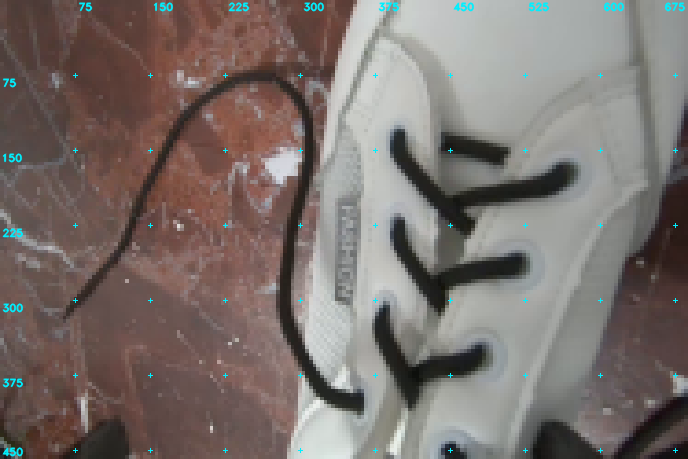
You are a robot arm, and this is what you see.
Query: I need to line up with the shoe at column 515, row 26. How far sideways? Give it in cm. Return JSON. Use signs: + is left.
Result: {"left_cm": -4.1}
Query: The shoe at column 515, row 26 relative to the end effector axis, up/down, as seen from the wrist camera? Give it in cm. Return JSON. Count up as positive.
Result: {"up_cm": 8.0}
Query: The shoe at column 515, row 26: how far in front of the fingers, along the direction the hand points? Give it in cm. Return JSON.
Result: {"estimate_cm": 3.1}
